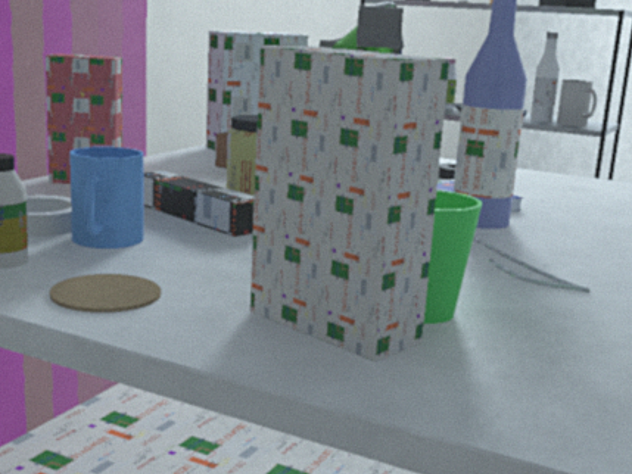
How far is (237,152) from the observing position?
3.774ft

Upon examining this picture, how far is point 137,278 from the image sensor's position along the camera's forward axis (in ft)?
2.64

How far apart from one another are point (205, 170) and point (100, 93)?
0.804 feet

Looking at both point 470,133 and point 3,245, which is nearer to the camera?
point 3,245

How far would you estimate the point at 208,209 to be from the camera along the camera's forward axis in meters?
1.01

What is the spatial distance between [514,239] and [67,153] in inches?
24.36

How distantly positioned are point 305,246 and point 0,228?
0.32 metres

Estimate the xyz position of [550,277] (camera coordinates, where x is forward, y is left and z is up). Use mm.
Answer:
(895, -242, -42)

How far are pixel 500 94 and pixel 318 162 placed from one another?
1.511ft

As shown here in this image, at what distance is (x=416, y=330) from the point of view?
68.8cm

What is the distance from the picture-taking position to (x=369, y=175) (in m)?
0.63

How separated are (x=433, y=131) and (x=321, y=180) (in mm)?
92

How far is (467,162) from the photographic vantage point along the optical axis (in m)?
1.09

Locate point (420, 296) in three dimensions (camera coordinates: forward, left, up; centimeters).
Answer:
(68.2, -8.2, -4.7)

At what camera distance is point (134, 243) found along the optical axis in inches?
36.47

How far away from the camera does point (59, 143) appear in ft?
3.92

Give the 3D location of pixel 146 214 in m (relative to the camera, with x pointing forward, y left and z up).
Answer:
(1.066, 0.210, 0.028)

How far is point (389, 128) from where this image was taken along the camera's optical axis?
613 millimetres

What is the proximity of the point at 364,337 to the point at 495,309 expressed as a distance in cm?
18.4
